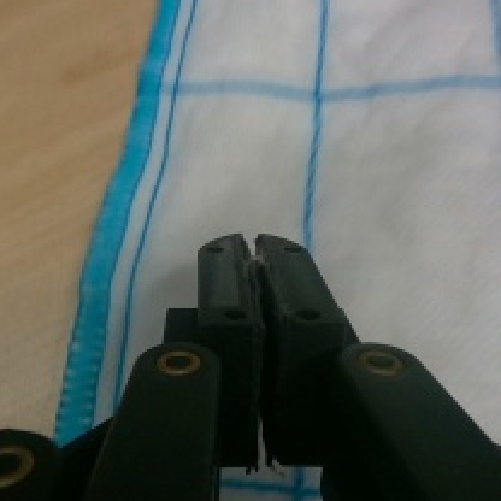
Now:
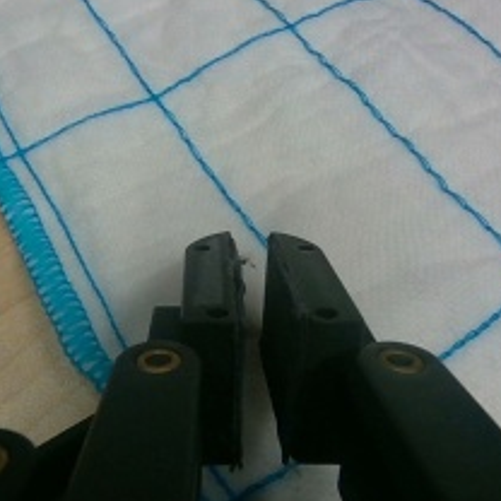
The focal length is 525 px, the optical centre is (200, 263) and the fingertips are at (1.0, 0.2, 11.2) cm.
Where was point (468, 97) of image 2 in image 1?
out of view
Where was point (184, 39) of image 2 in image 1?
[384, 52]
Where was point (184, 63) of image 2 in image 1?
[367, 75]
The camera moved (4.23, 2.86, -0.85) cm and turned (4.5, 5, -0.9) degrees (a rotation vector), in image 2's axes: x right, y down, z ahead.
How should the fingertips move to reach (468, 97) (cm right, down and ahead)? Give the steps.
Same point in image 1: out of view, so can't triangulate
Depth by eye: about 14.5 cm
Right of the camera = (x - centre x) * depth / focal length = (468 - 200) * 14.5 / 525 = 7.4 cm
Down from the camera = (y - centre y) * depth / focal length = (97 - 263) * 14.5 / 525 = -4.6 cm
Offset = (right, down, depth) - fingertips = (7.4, -4.6, 14.5) - (1.0, 0.2, 11.2) = (6.4, -4.8, 3.3) cm
Between the fingers? no
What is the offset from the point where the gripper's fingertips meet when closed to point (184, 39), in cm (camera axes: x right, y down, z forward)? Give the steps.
Same point in image 1: (384, 52)
Lens distortion: small
Corrected for the turn = (384, 52) rotated by (-4.5, -5, 0.9) degrees = (333, 106)
Disparity in x = 333 - 184 = 149 px
Pixels from centre = 333 - 200 = 133 px
Depth = (focal length * move right - pixels from centre * move ahead) / disparity = (525 * 4.23 - 133 * (-0.85)) / 149 = (2220.75 - (-113.05)) / 149 = 2333.8 / 149 = 15.7 cm
Right of the camera = (x - centre x) * depth / focal length = (184 - 200) * 15.7 / 525 = -0.5 cm
Down from the camera = (y - centre y) * depth / focal length = (39 - 263) * 15.7 / 525 = -6.7 cm
Offset = (right, down, depth) - fingertips = (-0.5, -6.7, 15.7) - (1.0, 0.2, 11.2) = (-1.5, -6.9, 4.5) cm
Between the fingers? no
